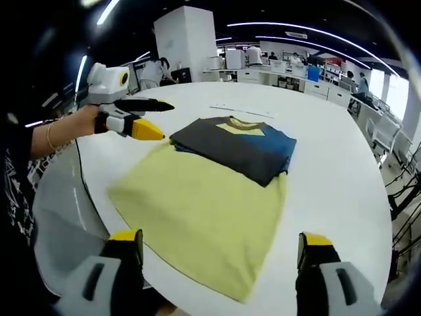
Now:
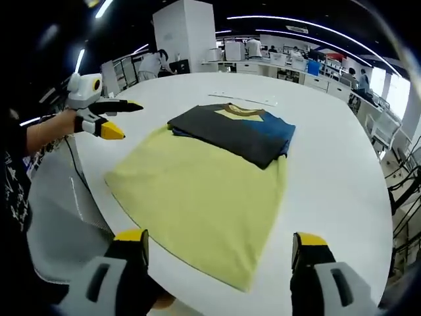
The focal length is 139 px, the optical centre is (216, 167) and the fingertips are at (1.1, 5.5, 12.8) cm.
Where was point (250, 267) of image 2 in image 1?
[250, 280]
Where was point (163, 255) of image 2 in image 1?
[166, 268]
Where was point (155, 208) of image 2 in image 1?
[158, 224]
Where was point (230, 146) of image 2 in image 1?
[231, 163]
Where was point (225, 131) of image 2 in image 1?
[227, 147]
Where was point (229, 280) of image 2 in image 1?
[229, 293]
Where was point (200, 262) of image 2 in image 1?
[202, 276]
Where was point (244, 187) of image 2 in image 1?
[245, 205]
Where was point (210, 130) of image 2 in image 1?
[212, 145]
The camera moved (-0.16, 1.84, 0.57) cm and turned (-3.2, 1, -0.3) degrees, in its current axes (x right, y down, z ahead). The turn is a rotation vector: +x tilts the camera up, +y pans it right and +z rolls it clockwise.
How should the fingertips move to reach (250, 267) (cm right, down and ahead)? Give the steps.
Same point in image 1: (250, 280)
Lens distortion: too large to triangulate
Depth ~ 14.2 cm
Right of the camera ~ 4.3 cm
Down from the camera ~ 12.9 cm
Offset = (right, down, depth) - fingertips = (4.3, 12.9, 14.2) - (1.1, 5.5, 12.8) = (3.2, 7.4, 1.4) cm
If I closed now, would that point be between the fingertips? no
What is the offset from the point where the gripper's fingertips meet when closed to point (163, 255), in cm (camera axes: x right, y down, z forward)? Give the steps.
Same point in image 1: (166, 268)
Lens distortion: too large to triangulate
Depth ~ 16.1 cm
Right of the camera ~ -7.7 cm
Down from the camera ~ 12.6 cm
Offset = (right, down, depth) - fingertips = (-7.7, 12.6, 16.1) - (1.1, 5.5, 12.8) = (-8.8, 7.1, 3.3) cm
If I closed now, would that point be between the fingertips? no
